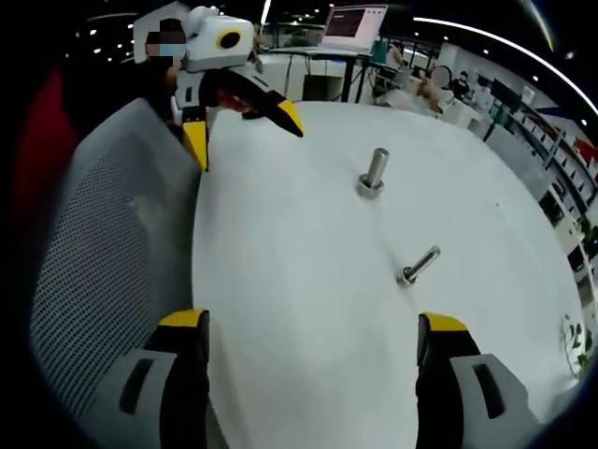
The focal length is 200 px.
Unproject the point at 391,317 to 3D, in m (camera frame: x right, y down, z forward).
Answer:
(0.082, 0.084, 0.164)

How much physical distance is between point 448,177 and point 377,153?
248 mm

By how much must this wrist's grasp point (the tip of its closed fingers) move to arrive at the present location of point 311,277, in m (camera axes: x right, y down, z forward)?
(0.001, -0.016, 0.061)

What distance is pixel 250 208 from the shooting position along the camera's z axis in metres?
0.234

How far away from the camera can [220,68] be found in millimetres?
157

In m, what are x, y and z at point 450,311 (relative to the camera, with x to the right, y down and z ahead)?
(0.163, 0.092, 0.165)

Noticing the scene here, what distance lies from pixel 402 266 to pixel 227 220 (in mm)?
207

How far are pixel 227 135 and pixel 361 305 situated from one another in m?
0.385

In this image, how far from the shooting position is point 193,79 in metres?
0.142

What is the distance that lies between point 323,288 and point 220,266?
10.5 centimetres

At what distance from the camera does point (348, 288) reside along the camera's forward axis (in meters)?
0.181

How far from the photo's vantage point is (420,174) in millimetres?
316

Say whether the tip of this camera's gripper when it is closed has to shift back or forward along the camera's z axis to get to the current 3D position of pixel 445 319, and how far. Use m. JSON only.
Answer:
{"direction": "back", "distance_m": 0.044}

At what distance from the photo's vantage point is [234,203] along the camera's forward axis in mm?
238

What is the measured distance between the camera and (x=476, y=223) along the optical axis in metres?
0.255

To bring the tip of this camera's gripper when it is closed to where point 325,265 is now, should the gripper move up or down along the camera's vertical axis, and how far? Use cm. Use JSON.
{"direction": "up", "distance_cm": 2.6}

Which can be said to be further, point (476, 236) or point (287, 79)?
point (287, 79)

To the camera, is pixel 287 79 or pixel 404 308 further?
pixel 287 79

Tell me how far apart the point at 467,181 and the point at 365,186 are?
0.316m

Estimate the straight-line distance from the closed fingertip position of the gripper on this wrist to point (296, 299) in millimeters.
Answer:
48

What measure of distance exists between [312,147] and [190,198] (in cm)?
22.1

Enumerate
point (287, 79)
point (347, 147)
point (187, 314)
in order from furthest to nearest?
1. point (287, 79)
2. point (347, 147)
3. point (187, 314)

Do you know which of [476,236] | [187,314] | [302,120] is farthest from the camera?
[302,120]

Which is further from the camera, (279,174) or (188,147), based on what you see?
(279,174)

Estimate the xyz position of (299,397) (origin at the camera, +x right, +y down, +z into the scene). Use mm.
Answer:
(-5, 136, 118)

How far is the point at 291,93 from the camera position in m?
1.494

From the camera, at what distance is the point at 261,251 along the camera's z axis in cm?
20.0
